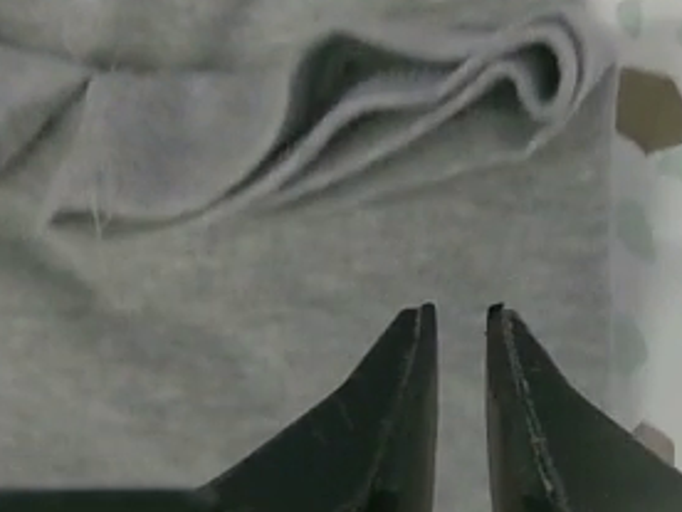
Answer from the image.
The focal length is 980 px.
Operator: How far are pixel 480,97 and pixel 547,241 from each other, in cm? Just the number.
Robot: 3.6
Operator: camera to pixel 547,241 distance pls
(Unit: cm) Just the number.
Robot: 19.8
Operator: Tell me how far into the scene pixel 601,196 sits, measured from the camera. (Unit: cm) Just the number.
Robot: 19.5
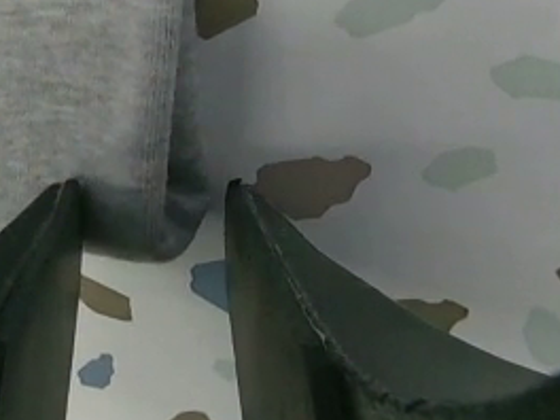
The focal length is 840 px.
Operator: How far are pixel 247,185 and pixel 365,312 from each other, in cm? Just the number.
Robot: 5.4
Operator: camera to pixel 455,43 distance pls
(Unit: cm) Just the number.
Robot: 13.1
Operator: Tell me how far into the scene pixel 56,331 sits, measured from the camera. (Unit: cm) Just the number.
Robot: 11.5
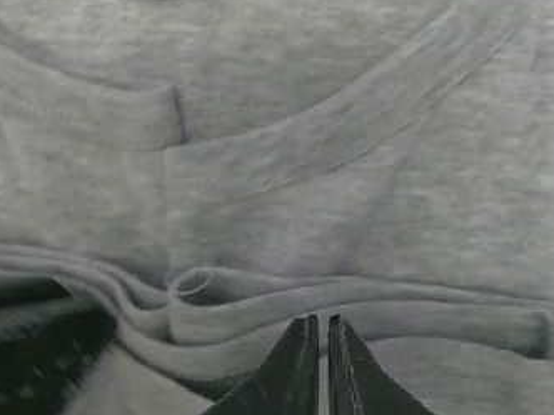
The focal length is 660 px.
Operator: How far are pixel 454,344 and pixel 449,279 from each other, in cm? Just the number.
Robot: 1.8
Operator: camera to pixel 449,279 distance pls
(Unit: cm) Just the number.
Robot: 16.7
Operator: Tell me how far into the scene pixel 392,74 sits, measured from the camera. (Unit: cm) Just the number.
Robot: 15.1
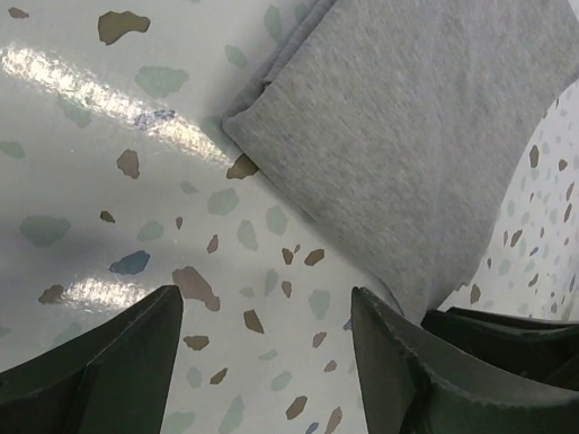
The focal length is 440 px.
Operator: How far are pixel 104,282 and pixel 367,217 from each other, in cm? Just the number.
Robot: 12.3
Operator: camera to pixel 74,40 distance pls
(Unit: cm) Just the number.
Robot: 14.7
Operator: Tell me how far into the scene pixel 201,329 sits, measured from the camera. (Unit: cm) Just the number.
Robot: 20.1
